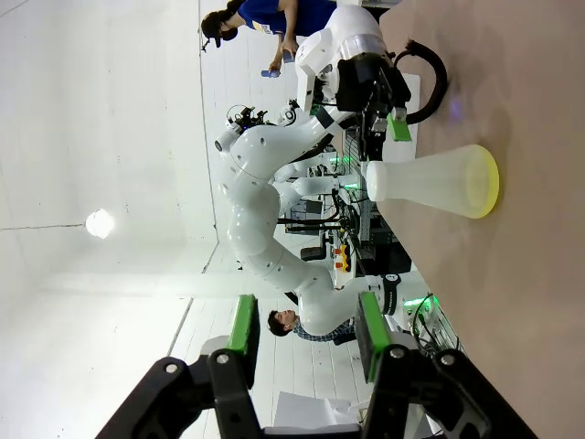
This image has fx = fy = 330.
How far is the spot at pixel 104,353 from where the picture was taken, in metres? Round it. Leave out the unit. -> 2.6
Checking: how far is the spot at pixel 515,403 from the spot at pixel 453,362, in metres? Round it. Leave out the unit. -> 0.4
In this image, is the spot at pixel 150,286 over 2 m away from the camera? -> yes
How much further from the lens than the spot at pixel 453,362 is the spot at pixel 66,338, in metres? Round it. Leave out the unit. -> 2.6
Find the distance between the spot at pixel 502,312 and the camera. Report lengths in metres. Round it. Leave out the unit. -> 0.4
How far does the spot at pixel 132,37 sit from the spot at pixel 502,312, in metres? Round it. Leave out the unit. -> 4.5
For this image, is the camera closer to the spot at pixel 515,403 or not, when compared with the spot at pixel 132,37? -> yes
